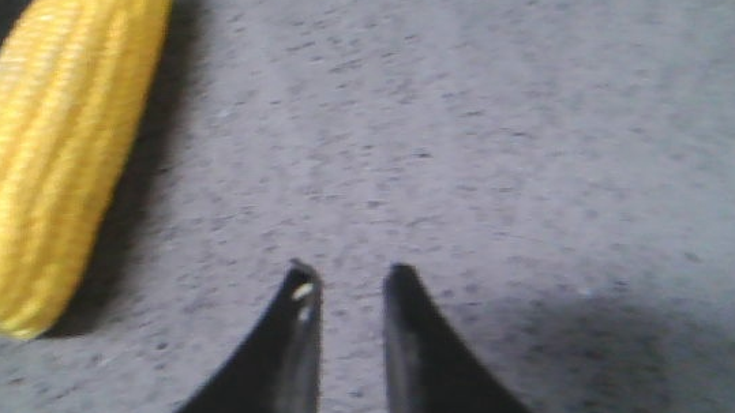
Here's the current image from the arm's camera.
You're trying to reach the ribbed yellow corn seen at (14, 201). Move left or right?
My answer: left.
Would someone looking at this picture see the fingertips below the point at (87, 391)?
No.
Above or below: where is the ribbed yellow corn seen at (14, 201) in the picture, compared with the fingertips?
In the picture, the ribbed yellow corn seen at (14, 201) is above the fingertips.
